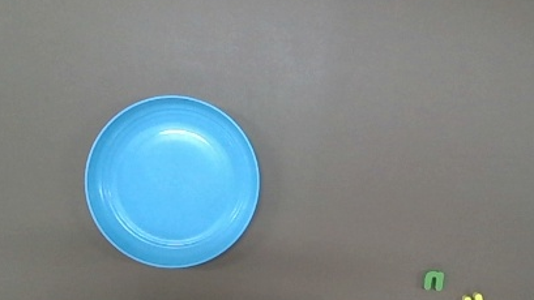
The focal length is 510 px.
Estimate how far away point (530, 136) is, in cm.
62.3
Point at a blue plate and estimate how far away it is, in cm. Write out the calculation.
Position in the image: (172, 180)
Opposite edges: (85, 181), (259, 181)
Apparent span = 259 - 85 = 174 px
Actual span: about 19.9 cm
Distance from the camera = focal length * actual span / apparent span = 510 * 19.9 / 174 = 58.3 cm
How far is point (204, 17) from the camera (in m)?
0.594
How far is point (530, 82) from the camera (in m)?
0.620
